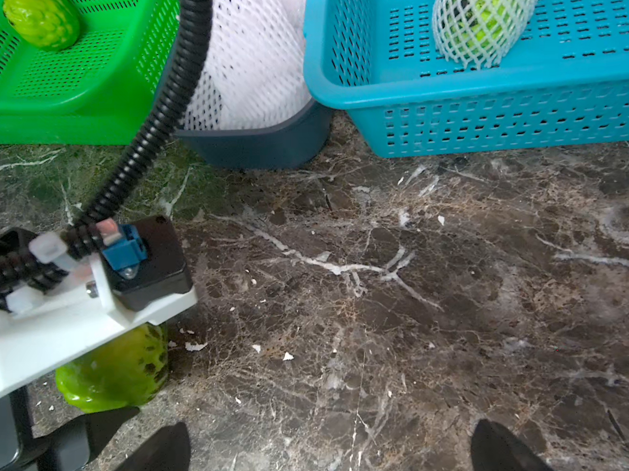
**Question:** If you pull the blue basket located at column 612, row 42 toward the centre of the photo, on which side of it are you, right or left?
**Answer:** Left

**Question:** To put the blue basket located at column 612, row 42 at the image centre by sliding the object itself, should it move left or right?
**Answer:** Left

